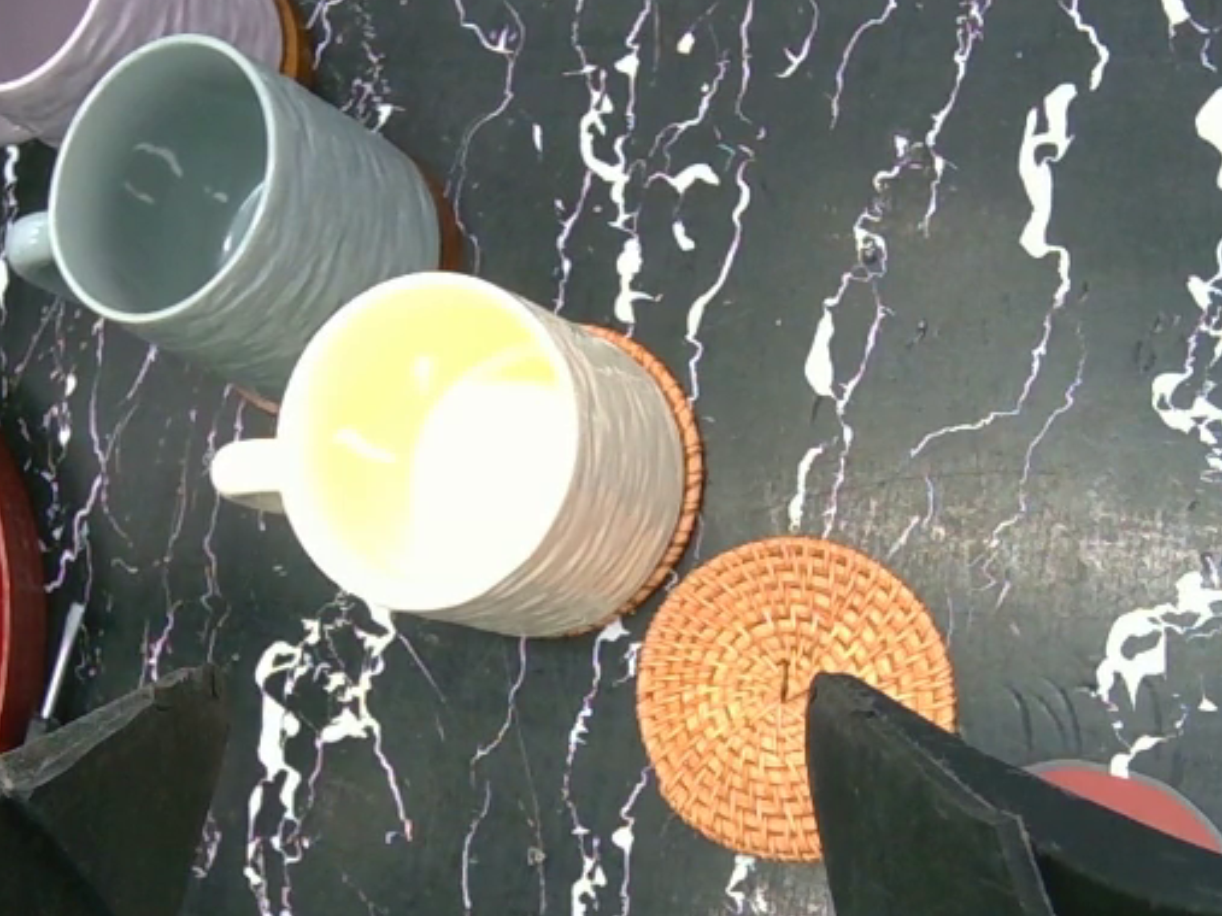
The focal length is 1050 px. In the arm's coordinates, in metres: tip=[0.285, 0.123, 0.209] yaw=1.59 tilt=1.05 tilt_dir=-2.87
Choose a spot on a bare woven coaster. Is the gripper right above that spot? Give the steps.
Bare woven coaster: at (789, 608)
Where the gripper would land: (770, 695)
Gap right in the picture ≈ 0.007 m
Gap up in the picture ≈ 0.026 m
Picture right, in the arm's axes = (cos(yaw), sin(yaw)) = (cos(1.59), sin(1.59)) = (-0.019, 1.000)
Picture up, in the arm's axes = (-sin(yaw), cos(yaw)) = (-1.000, -0.019)
Move = gap right · picture right + gap up · picture up = 0.007 · (-0.019, 1.000) + 0.026 · (-1.000, -0.019) = (-0.026, 0.007) m
Target = tip + move = (0.285, 0.123) + (-0.026, 0.007) = (0.259, 0.130) m
Length of the move = √((-0.026)² + 0.007²) = 0.027 m
Lined up (within 0.02 m)? 0.027 ≥ 0.02, so no
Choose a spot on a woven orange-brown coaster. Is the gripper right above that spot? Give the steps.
Woven orange-brown coaster: at (690, 464)
Where the gripper would land: (770, 695)
Gap right in the picture ≈ -0.023 m
Gap up in the picture ≈ 0.074 m
Picture right, in the arm's axes = (cos(yaw), sin(yaw)) = (cos(1.59), sin(1.59)) = (-0.019, 1.000)
Picture up, in the arm's axes = (-sin(yaw), cos(yaw)) = (-1.000, -0.019)
Move = gap right · picture right + gap up · picture up = -0.023 · (-0.019, 1.000) + 0.074 · (-1.000, -0.019) = (-0.074, -0.024) m
Target = tip + move = (0.285, 0.123) + (-0.074, -0.024) = (0.211, 0.099) m
Length of the move = √((-0.074)² + (-0.024)²) = 0.078 m
Lined up (within 0.02 m)? 0.078 ≥ 0.02, so no
